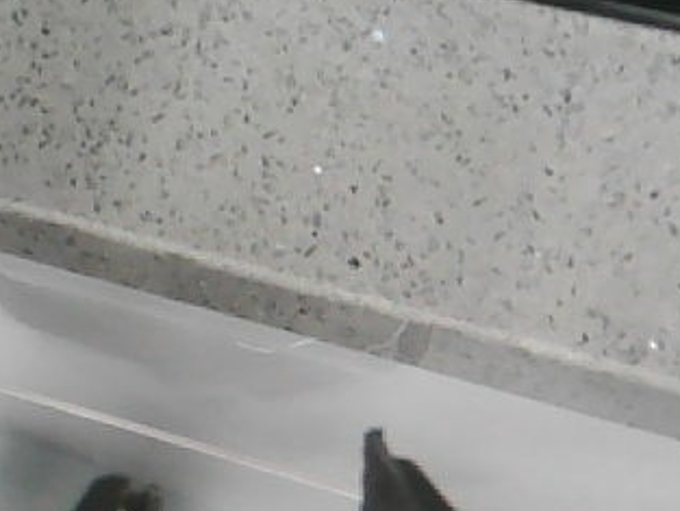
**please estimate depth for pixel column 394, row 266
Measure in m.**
0.247

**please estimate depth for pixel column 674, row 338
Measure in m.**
0.243

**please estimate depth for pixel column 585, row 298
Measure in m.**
0.245

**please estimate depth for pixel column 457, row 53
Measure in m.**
0.266

